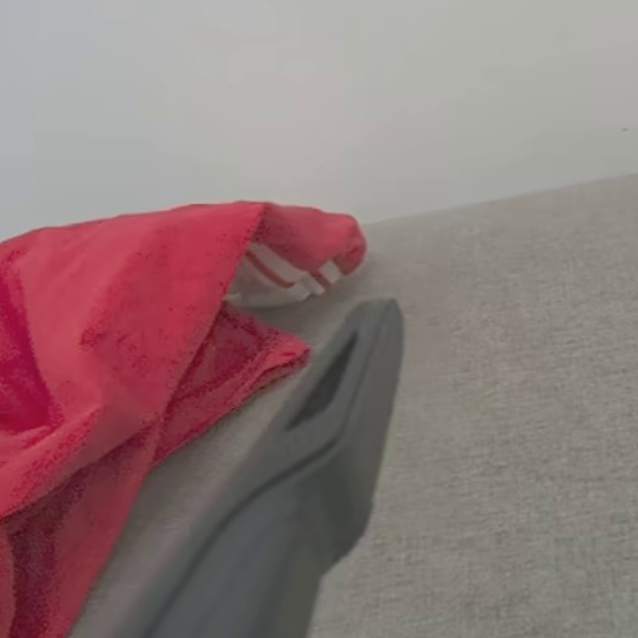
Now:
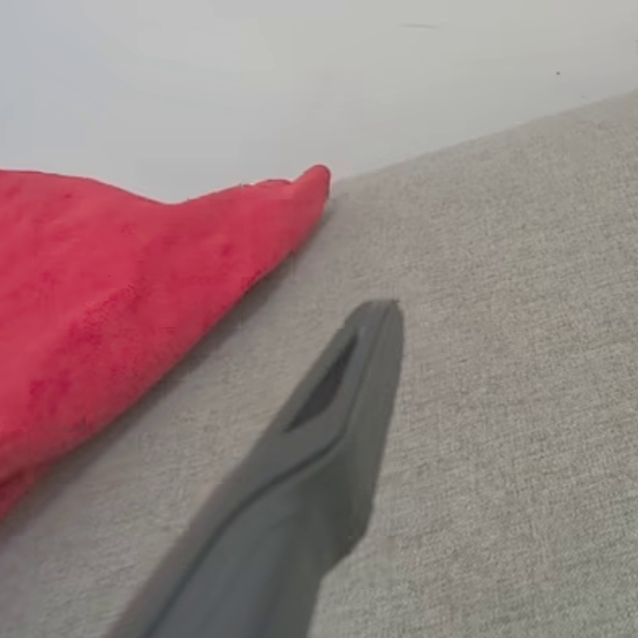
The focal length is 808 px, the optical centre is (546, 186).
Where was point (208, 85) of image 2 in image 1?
[282, 105]
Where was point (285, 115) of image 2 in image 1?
[352, 142]
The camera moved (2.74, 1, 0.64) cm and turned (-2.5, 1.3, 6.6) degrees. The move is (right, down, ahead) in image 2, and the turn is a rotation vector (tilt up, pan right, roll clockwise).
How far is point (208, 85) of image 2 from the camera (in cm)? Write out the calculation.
In image 1: (282, 105)
Lens distortion: small
Corrected for the turn = (282, 105) rotated by (2.5, -1.3, -6.6) degrees = (251, 101)
Shift in x = 251 − 208 = 43 px
Pixels from centre = 251 − 546 = -295 px
Depth = (focal length × move right − pixels from centre × move ahead) ÷ shift = (808 × 2.74 − (-295) × 0.64) ÷ 43 = (2213.92 − (-188.8)) ÷ 43 = 2402.72 ÷ 43 = 55.9 cm
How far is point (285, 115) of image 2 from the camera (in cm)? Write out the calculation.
In image 1: (352, 142)
Lens distortion: small
Corrected for the turn = (352, 142) rotated by (2.5, -1.3, -6.6) degrees = (326, 130)
Shift in x = 326 − 285 = 41 px
Pixels from centre = 326 − 546 = -220 px
Depth = (focal length × move right − pixels from centre × move ahead) ÷ shift = (808 × 2.74 − (-220) × 0.64) ÷ 41 = (2213.92 − (-140.8)) ÷ 41 = 2354.72 ÷ 41 = 57.4 cm
